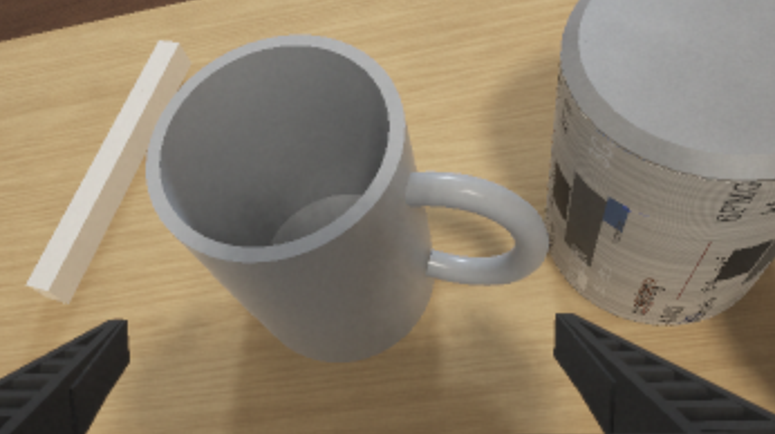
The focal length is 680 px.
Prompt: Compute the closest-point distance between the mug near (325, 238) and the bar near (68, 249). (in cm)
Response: roughly 7.6 cm

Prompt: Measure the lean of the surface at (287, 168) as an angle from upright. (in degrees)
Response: roughly 1 deg

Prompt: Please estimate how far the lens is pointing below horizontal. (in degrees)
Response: roughly 62 deg

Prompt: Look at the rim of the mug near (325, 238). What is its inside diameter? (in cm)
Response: roughly 6.8 cm

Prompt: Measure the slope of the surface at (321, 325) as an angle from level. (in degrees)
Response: roughly 89 deg

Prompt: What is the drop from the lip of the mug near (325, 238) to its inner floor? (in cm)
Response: roughly 9.5 cm

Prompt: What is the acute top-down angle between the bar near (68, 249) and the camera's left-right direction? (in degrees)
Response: roughly 74 deg

